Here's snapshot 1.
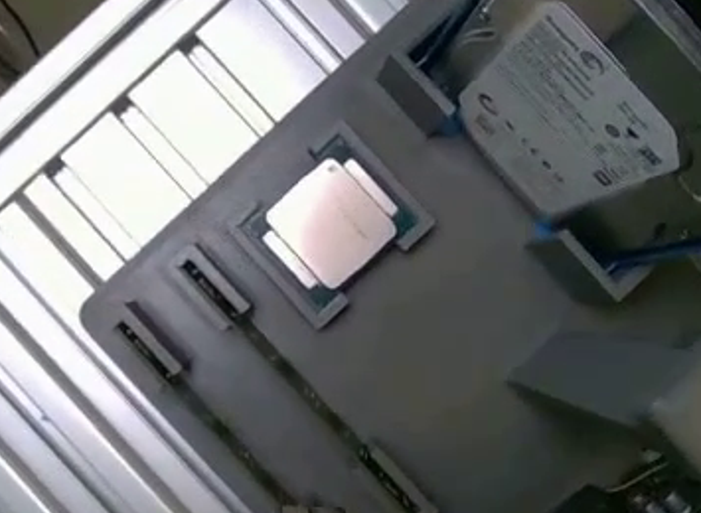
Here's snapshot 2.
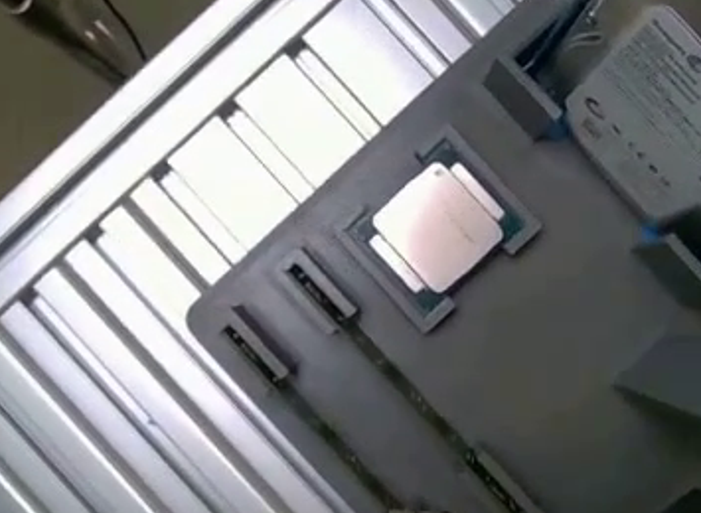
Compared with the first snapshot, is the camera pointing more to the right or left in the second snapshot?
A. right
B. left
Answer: B
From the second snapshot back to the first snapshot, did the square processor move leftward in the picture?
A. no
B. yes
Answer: B
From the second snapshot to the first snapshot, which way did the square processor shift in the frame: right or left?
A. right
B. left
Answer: B
